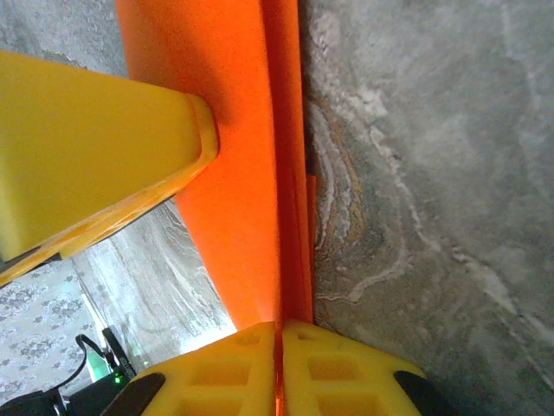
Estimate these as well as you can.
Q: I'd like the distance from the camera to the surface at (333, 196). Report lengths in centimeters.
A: 6.9 centimeters
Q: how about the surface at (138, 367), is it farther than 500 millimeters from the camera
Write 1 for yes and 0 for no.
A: 0
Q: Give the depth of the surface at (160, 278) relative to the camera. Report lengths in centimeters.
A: 18.7 centimeters
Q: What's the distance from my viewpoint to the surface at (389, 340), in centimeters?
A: 6.8 centimeters
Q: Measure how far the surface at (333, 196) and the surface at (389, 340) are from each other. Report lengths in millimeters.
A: 31 millimeters
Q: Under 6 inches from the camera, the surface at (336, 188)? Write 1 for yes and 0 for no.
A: 1
